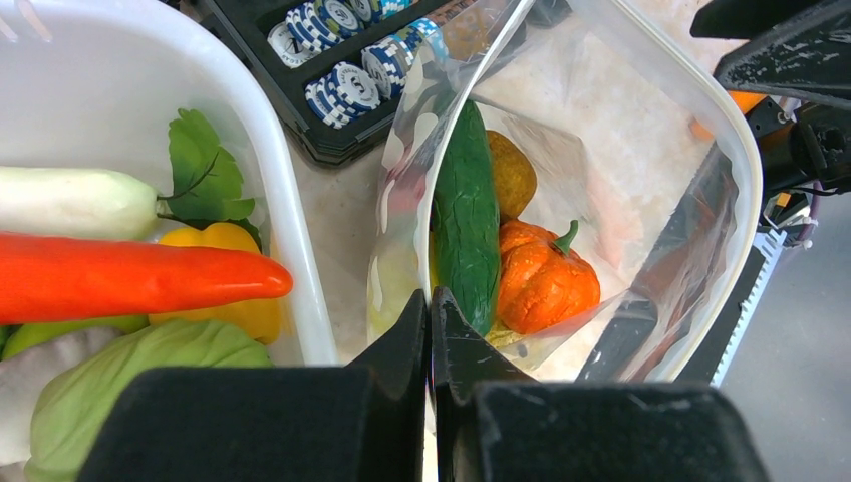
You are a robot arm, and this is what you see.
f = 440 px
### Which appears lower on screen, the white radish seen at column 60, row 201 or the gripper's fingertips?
the gripper's fingertips

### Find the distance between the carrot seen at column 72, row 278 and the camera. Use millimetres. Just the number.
169

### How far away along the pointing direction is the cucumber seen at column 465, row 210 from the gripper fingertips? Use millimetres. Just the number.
89

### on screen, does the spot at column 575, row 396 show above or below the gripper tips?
below

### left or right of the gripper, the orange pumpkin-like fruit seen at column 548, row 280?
right

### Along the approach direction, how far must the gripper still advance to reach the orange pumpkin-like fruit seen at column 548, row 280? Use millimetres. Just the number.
61

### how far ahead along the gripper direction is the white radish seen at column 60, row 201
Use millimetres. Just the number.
86

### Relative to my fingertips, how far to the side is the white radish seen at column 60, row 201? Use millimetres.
left: 204

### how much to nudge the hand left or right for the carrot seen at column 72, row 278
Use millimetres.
left: 142

